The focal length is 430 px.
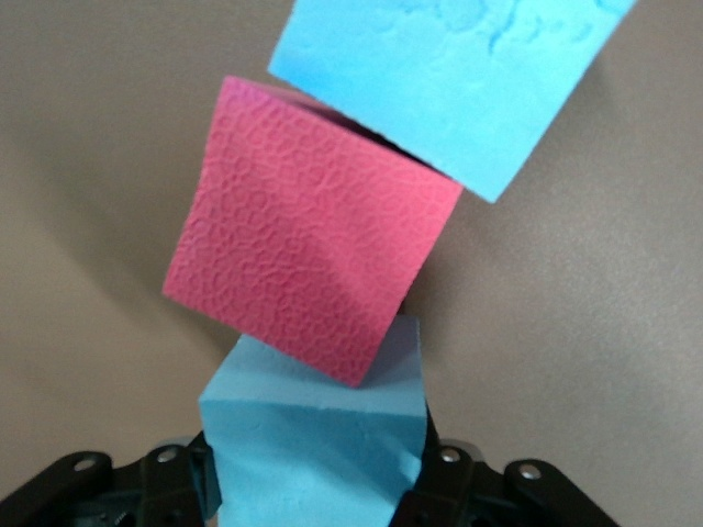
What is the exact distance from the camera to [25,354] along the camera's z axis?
0.21m

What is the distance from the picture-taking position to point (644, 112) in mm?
137

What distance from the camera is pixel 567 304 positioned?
160 mm

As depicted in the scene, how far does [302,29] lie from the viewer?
0.09 m

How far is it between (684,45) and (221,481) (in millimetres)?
191

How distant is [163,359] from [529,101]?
18.6 cm

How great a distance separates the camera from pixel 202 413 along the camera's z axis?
0.381 ft

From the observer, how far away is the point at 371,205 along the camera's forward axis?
98 millimetres

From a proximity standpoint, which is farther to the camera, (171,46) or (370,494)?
(171,46)

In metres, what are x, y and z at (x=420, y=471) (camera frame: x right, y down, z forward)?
(0.017, 0.052, 0.109)

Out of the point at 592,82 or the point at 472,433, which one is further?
the point at 472,433

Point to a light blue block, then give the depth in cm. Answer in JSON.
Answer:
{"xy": [313, 440], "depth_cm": 11.6}

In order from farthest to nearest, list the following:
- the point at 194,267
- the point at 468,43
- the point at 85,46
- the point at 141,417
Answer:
1. the point at 141,417
2. the point at 85,46
3. the point at 194,267
4. the point at 468,43

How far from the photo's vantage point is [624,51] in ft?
0.43

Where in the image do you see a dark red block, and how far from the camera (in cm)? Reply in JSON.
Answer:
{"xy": [309, 264], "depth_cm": 10.4}

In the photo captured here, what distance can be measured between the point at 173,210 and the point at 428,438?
0.432 feet

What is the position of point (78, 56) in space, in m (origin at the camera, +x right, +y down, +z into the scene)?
(-0.105, -0.081, 0.161)

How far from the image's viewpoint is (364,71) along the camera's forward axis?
0.09 m

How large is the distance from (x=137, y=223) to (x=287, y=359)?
0.320 feet
